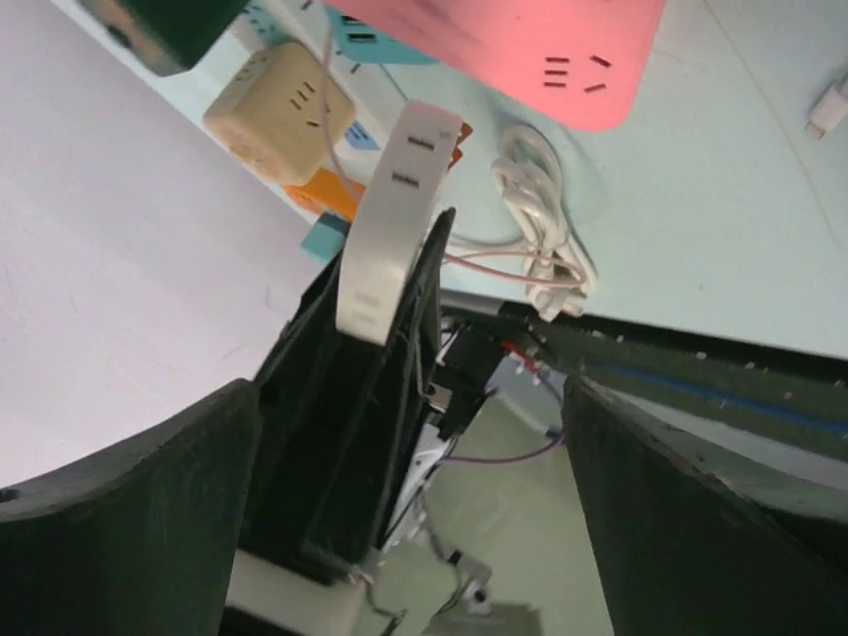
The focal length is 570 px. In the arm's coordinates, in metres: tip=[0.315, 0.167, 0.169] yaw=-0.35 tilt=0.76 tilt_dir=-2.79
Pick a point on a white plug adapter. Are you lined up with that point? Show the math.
White plug adapter: pixel (386, 237)
Going straight down, the gripper lands at: (662, 40)
Error right in the image ≈ -0.025 m
Error up in the image ≈ 0.017 m, ignoring height (the point only appears below the landing spot because of the viewpoint)
Image right, in the arm's axes = (cos(yaw), sin(yaw)) = (cos(-0.35), sin(-0.35)) = (0.939, -0.343)
Image up, in the arm's axes = (-sin(yaw), cos(yaw)) = (0.343, 0.939)
Move = error right × image right + error up × image up = -0.025 × (0.939, -0.343) + 0.017 × (0.343, 0.939) = (-0.018, 0.025) m
Goal = tip + move = (0.315, 0.167) + (-0.018, 0.025) = (0.297, 0.192) m
Length of the move = √((-0.018)² + 0.025²) = 0.031 m
Lined up (within 0.02 m)? 0.031 ≥ 0.02, so no
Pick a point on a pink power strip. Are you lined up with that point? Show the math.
Pink power strip: pixel (558, 52)
Going straight down, the gripper lands at: (662, 40)
Error right in the image ≈ -0.027 m
Error up in the image ≈ -0.014 m
Image right, in the arm's axes = (cos(yaw), sin(yaw)) = (cos(-0.35), sin(-0.35)) = (0.939, -0.343)
Image up, in the arm's axes = (-sin(yaw), cos(yaw)) = (0.343, 0.939)
Move = error right × image right + error up × image up = -0.027 × (0.939, -0.343) + (-0.014) × (0.343, 0.939) = (-0.030, -0.004) m
Goal = tip + move = (0.315, 0.167) + (-0.030, -0.004) = (0.285, 0.163) m
Length of the move = √((-0.030)² + (-0.004)²) = 0.030 m
Lined up (within 0.02 m)? 0.030 ≥ 0.02, so no
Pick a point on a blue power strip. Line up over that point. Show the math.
Blue power strip: pixel (367, 45)
Going straight down, the gripper lands at: (662, 40)
Error right in the image ≈ -0.106 m
Error up in the image ≈ -0.064 m
Image right, in the arm's axes = (cos(yaw), sin(yaw)) = (cos(-0.35), sin(-0.35)) = (0.939, -0.343)
Image up, in the arm's axes = (-sin(yaw), cos(yaw)) = (0.343, 0.939)
Move = error right × image right + error up × image up = -0.106 × (0.939, -0.343) + (-0.064) × (0.343, 0.939) = (-0.121, -0.024) m
Goal = tip + move = (0.315, 0.167) + (-0.121, -0.024) = (0.194, 0.143) m
Length of the move = √((-0.121)² + (-0.024)²) = 0.123 m
Lined up to begin with (within 0.02 m)? 0.123 ≥ 0.02, so no
